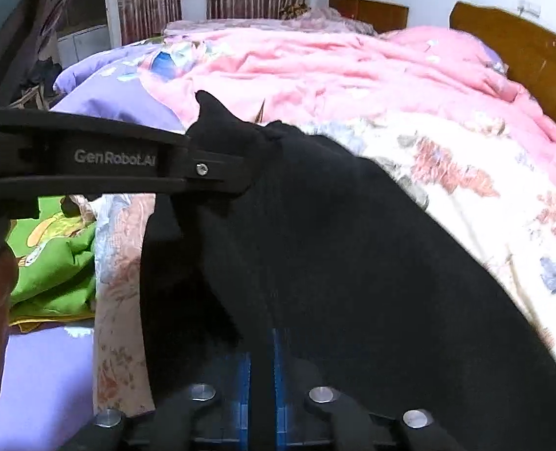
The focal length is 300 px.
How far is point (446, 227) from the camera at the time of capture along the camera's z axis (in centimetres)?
22.6

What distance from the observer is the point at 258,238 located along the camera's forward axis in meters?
0.160

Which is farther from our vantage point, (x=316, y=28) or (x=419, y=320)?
(x=316, y=28)

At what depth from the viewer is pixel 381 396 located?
11.6 centimetres

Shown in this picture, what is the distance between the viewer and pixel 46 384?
0.186 metres

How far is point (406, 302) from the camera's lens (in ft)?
0.489

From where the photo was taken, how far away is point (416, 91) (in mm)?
649

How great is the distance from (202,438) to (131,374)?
0.096m

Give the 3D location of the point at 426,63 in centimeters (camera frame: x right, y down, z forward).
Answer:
(54.4, -60.9, 90.0)

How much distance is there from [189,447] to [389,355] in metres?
0.110

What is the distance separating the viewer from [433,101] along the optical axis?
600 millimetres

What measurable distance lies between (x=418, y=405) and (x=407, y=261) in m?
0.082

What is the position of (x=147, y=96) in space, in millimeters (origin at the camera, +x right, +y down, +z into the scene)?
(-221, -232, 464)

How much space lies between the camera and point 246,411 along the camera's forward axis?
0.067 meters

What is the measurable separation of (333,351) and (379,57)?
1069 millimetres

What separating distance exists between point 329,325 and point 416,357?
48 millimetres

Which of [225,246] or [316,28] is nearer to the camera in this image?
[225,246]

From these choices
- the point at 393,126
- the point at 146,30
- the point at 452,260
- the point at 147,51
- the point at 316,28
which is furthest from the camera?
the point at 146,30

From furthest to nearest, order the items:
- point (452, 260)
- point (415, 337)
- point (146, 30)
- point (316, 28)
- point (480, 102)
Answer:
point (146, 30) > point (316, 28) > point (480, 102) > point (452, 260) > point (415, 337)

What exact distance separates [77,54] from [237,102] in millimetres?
4695

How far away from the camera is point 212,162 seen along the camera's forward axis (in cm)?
13.5

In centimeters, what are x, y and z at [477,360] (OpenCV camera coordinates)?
(10.8, 6.7, 12.3)

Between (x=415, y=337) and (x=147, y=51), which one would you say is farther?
(x=147, y=51)
